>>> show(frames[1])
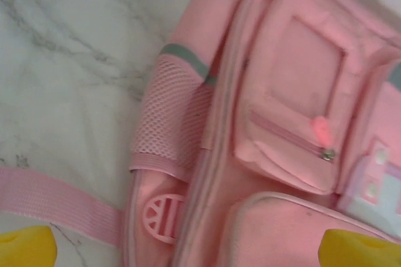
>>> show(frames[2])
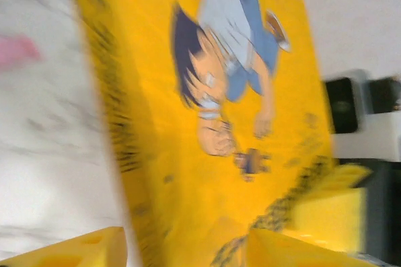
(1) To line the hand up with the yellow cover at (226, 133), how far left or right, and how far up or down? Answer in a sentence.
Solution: To center the yellow cover at (226, 133) on the tool axis, the gripper moves 0.017 m right and 0.025 m up.
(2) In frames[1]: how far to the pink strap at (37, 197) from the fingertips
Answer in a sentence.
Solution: From the fingertips, the distance to the pink strap at (37, 197) comes to 0.101 m.
